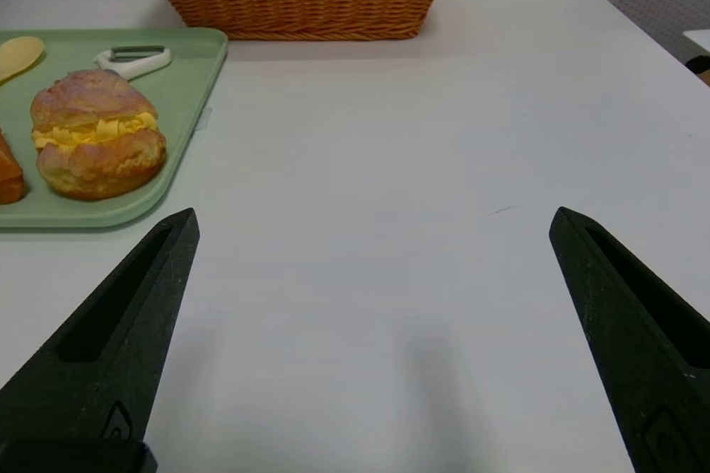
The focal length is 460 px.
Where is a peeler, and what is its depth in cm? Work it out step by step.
Position in the image: (133, 60)
Edge pixels: (97, 63), (170, 61)
Apparent span = sqrt((170 - 97)^2 + (63 - 61)^2) = 73 px
True span ≈ 6.0 cm
Depth = focal length * true span / apparent span = 460 * 6.0 / 73 = 37.8 cm
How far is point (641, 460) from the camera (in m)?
0.087
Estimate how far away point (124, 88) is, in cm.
27.1
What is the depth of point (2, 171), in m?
0.253
